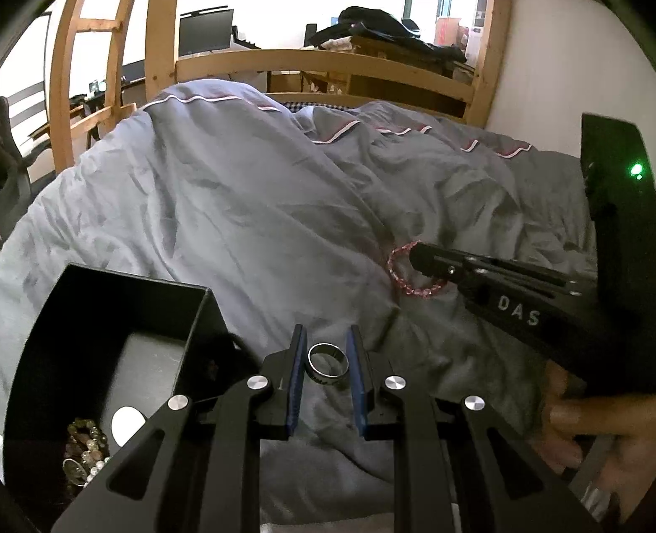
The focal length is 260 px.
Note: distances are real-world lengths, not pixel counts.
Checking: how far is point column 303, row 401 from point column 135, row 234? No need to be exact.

~0.20 metres

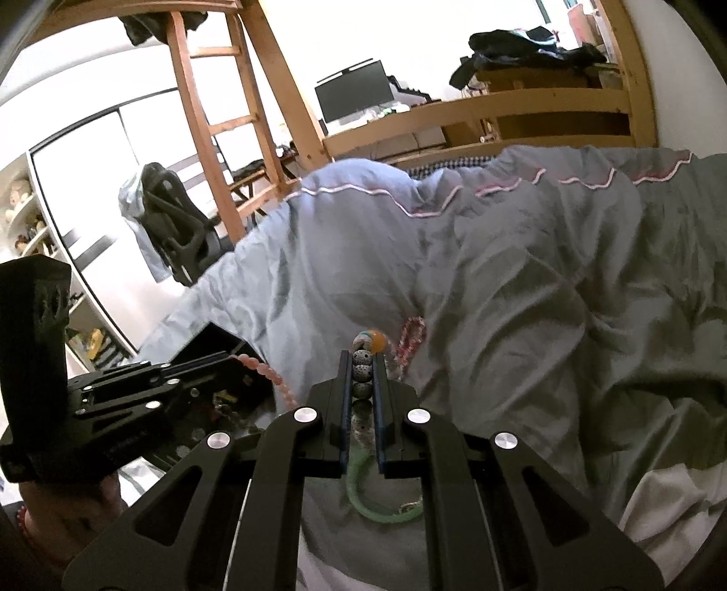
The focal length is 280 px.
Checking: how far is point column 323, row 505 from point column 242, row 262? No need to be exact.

~0.41 metres

